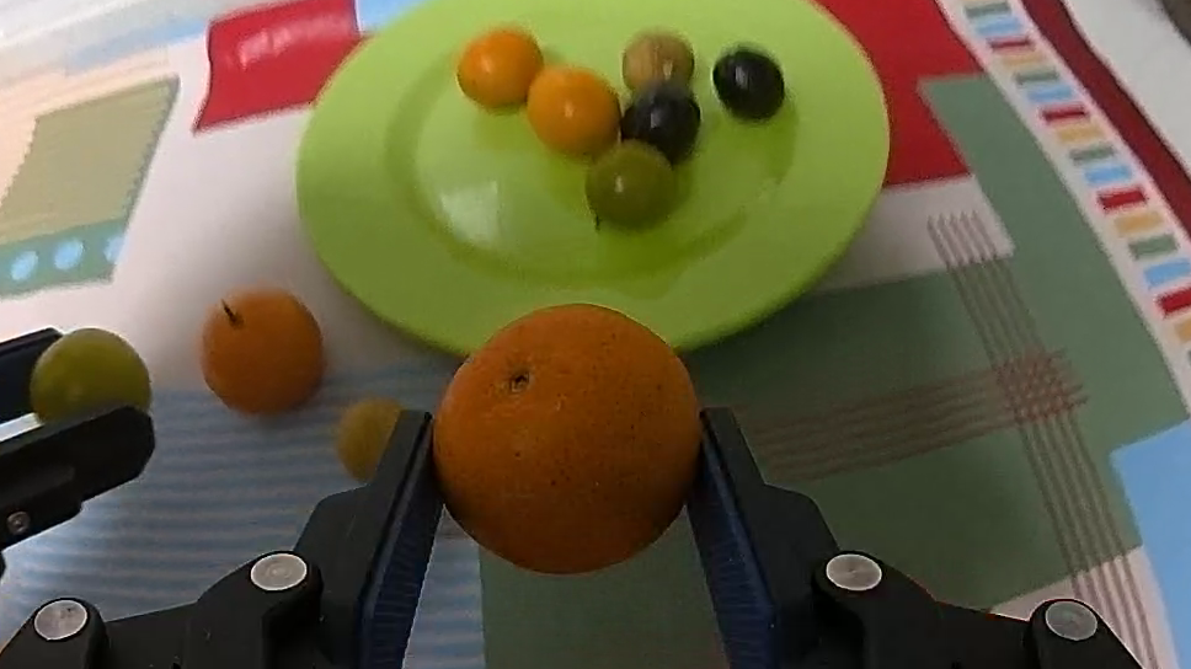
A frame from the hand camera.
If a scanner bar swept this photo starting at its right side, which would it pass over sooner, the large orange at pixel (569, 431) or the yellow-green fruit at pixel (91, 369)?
the large orange

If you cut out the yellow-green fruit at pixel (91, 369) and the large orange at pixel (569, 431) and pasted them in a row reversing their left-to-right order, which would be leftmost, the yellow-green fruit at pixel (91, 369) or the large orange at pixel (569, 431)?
the large orange

